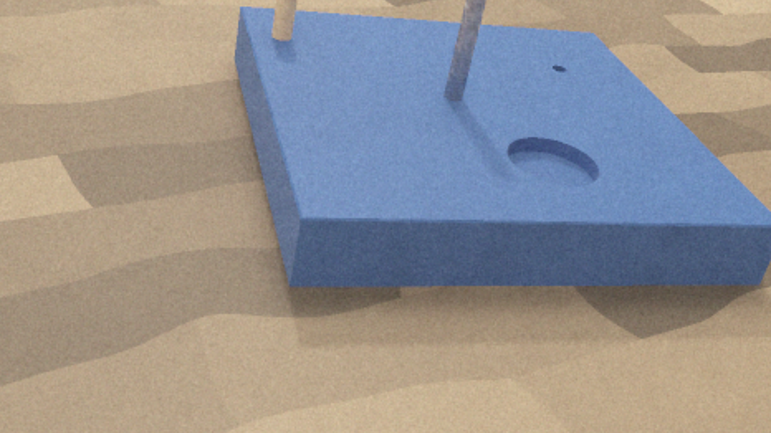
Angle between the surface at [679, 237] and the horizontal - 90 deg
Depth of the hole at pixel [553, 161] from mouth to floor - 0.5 cm
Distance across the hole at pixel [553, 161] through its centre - 2.6 cm
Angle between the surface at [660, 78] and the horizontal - 0 deg
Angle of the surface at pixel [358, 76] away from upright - 90 deg
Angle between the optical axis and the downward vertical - 57 deg
